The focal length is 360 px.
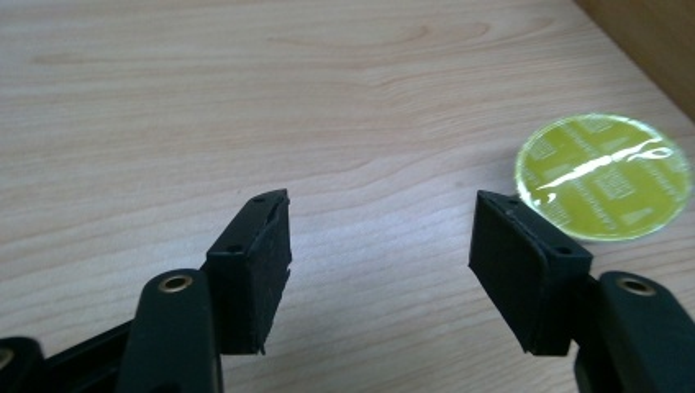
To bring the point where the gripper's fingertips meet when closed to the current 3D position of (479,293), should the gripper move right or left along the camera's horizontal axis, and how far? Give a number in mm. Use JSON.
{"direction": "right", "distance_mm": 40}

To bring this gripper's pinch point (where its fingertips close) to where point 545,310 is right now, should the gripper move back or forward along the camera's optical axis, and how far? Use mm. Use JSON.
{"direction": "back", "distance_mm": 45}

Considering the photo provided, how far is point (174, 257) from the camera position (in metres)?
0.132

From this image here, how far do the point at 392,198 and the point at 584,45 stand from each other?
183 mm

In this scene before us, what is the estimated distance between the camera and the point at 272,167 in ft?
0.513

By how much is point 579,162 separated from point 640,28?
0.503 feet

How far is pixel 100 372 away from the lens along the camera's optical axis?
0.190 feet

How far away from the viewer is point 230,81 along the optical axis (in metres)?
0.182

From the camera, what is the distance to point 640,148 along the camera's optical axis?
12.5cm

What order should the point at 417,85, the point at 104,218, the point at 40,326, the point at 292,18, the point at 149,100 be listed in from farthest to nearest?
1. the point at 292,18
2. the point at 417,85
3. the point at 149,100
4. the point at 104,218
5. the point at 40,326

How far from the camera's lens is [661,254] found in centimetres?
15.1

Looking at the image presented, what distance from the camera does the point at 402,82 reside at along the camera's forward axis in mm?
193

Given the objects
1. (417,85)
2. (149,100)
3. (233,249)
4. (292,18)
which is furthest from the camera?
(292,18)

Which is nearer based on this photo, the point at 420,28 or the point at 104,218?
the point at 104,218

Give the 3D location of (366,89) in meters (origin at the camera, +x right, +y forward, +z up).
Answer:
(0.011, 0.188, 0.056)

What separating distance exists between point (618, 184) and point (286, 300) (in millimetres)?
125

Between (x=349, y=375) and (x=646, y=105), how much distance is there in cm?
22.1

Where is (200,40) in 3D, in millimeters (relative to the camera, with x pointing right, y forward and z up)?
(-81, 197, 87)

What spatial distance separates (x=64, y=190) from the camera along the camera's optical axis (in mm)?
142

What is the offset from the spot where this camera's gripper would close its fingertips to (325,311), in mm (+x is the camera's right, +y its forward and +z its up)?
(-18, 14, -35)

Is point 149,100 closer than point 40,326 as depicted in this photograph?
No

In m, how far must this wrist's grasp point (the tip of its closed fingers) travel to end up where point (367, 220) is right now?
0.035

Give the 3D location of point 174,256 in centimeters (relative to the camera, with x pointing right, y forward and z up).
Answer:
(-6.4, 13.2, -2.3)

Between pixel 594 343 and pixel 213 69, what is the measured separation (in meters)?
0.191

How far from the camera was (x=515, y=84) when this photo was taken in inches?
7.93

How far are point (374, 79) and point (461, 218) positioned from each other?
3.55 inches

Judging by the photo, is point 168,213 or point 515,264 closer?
point 515,264
